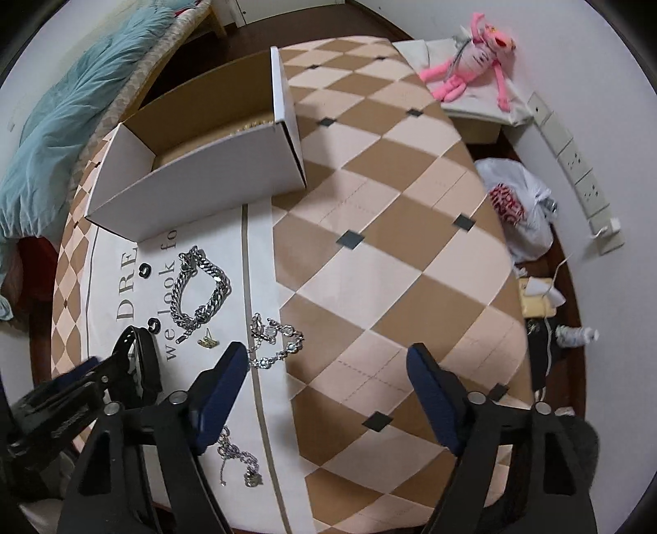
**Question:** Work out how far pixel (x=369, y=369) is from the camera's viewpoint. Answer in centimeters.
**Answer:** about 14.8 centimeters

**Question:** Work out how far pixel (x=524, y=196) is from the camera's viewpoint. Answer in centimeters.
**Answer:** about 41.5 centimeters

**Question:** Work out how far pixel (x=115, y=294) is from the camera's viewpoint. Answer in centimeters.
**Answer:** about 19.1 centimeters

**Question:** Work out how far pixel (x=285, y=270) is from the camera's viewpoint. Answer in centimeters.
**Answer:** about 17.1 centimeters

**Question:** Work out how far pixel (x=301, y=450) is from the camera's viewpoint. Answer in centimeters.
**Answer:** about 14.1 centimeters

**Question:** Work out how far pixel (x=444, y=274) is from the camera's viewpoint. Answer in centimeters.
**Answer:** about 15.5 centimeters

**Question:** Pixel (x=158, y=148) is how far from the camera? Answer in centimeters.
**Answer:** about 21.6 centimeters

